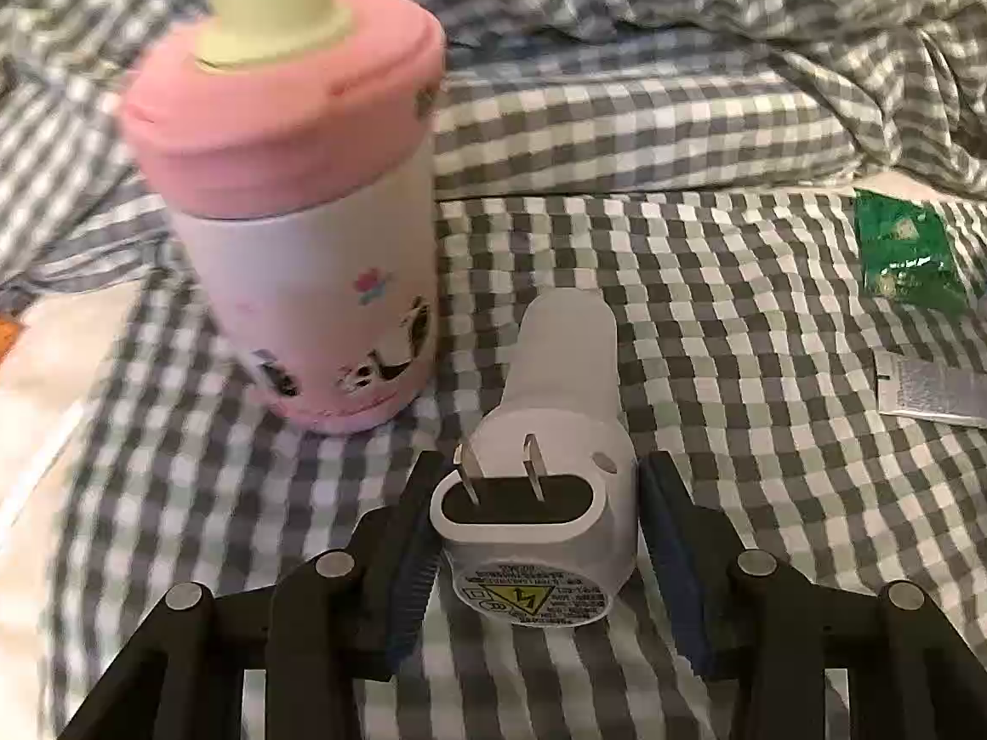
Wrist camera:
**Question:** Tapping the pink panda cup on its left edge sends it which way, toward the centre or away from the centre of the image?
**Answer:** toward the centre

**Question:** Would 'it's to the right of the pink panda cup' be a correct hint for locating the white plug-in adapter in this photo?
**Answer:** yes

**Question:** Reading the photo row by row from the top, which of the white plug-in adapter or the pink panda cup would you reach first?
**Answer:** the pink panda cup

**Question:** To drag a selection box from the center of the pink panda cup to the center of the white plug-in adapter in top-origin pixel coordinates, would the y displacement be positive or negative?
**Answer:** positive

